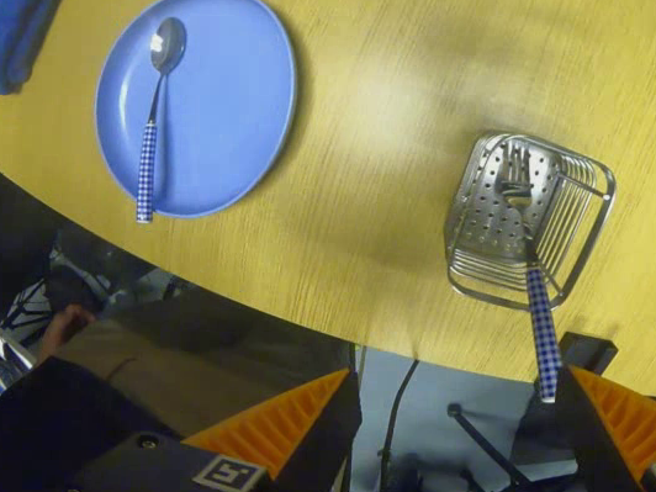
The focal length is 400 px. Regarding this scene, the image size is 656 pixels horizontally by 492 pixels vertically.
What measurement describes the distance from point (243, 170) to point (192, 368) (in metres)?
0.23

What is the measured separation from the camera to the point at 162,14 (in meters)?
0.28

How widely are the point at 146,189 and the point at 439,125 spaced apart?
24.4 cm

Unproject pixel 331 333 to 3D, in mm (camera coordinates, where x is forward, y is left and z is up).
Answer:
(372, 1, -93)

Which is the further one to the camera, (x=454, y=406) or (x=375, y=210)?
(x=454, y=406)

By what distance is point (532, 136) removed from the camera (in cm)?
26.4

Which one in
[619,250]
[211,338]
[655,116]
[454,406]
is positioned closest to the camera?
[655,116]

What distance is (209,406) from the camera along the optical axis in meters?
0.34

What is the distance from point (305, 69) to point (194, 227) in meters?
0.19

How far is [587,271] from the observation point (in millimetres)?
294

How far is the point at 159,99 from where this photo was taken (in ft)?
1.05

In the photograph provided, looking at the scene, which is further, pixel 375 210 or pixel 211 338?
pixel 211 338

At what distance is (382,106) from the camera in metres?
0.29

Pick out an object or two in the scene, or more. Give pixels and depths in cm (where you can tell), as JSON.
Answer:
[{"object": "fork", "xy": [541, 315]}, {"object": "wire cutlery holder", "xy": [476, 190]}, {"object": "blue cloth", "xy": [17, 17]}, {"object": "blue plate", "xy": [234, 91], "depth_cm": 30.5}, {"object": "spoon", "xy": [154, 116], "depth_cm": 31.4}]

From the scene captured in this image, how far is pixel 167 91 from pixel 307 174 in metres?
0.16

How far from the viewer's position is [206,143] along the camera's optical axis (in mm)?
327

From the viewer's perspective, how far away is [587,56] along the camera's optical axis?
22.6cm

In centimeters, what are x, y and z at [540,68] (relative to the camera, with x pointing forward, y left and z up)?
(24.2, -14.8, 15.3)
